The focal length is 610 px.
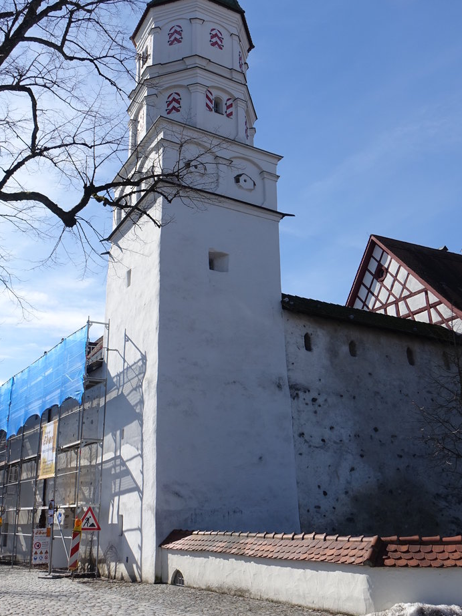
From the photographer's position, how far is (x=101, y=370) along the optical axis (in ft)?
55.1

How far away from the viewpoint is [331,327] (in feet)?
54.5

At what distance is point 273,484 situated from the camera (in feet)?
45.7

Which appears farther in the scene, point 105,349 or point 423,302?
point 423,302

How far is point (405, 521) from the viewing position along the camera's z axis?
51.1 ft

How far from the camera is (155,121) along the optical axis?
16016mm

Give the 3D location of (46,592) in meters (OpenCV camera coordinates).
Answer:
(-3.22, 4.98, 10.77)

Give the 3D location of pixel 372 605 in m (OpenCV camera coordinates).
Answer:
(1.63, 3.43, 7.06)

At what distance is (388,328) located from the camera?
1730 centimetres

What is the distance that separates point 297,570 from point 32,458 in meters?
13.4

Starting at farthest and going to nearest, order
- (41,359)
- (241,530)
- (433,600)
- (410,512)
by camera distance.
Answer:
(41,359), (410,512), (241,530), (433,600)

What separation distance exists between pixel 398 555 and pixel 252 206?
1119 centimetres

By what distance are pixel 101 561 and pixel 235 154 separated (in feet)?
36.5

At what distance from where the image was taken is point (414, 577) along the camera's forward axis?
690cm

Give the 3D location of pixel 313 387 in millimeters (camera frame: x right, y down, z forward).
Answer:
(2098, 2019, 15472)

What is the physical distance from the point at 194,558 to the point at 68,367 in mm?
7494

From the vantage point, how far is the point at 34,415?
1926 centimetres

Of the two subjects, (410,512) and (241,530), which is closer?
(241,530)

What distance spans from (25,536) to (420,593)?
55.4 ft

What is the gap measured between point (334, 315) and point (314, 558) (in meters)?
9.21

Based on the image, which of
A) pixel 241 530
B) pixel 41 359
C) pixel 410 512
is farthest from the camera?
pixel 41 359

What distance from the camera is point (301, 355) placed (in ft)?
51.4
